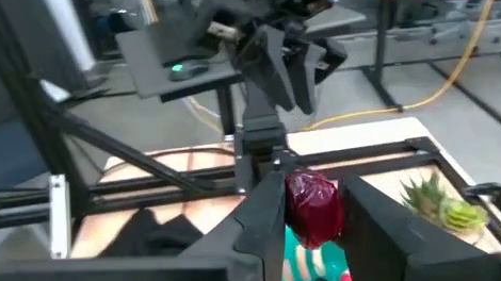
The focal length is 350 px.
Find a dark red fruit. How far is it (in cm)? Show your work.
Position in the image: (314, 213)
Edges: (314, 172), (314, 248)
Apparent size = 248 - 172 = 76 px
True size ~ 2.1 cm
Distance = focal length * true size / apparent size = 350 * 2.1 / 76 = 9.7 cm
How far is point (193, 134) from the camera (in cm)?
239.8
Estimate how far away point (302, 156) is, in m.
0.766
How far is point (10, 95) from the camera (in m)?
0.515
